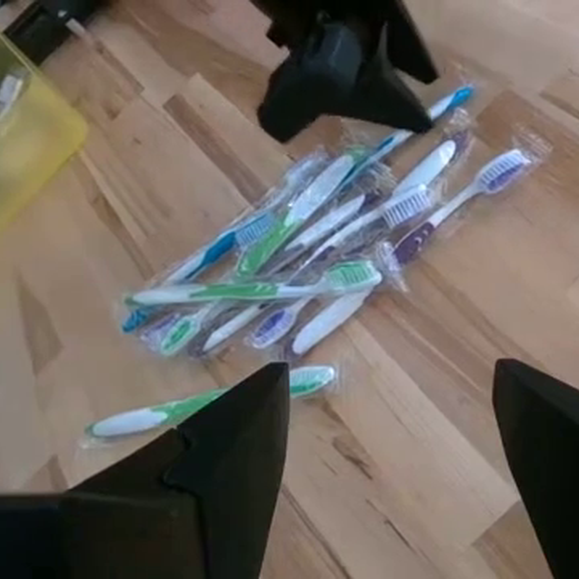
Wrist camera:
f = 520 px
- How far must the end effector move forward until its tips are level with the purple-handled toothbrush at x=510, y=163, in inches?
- Something like 8.2 in.
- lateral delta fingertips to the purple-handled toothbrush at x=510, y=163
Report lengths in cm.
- That's 8.1 cm right.
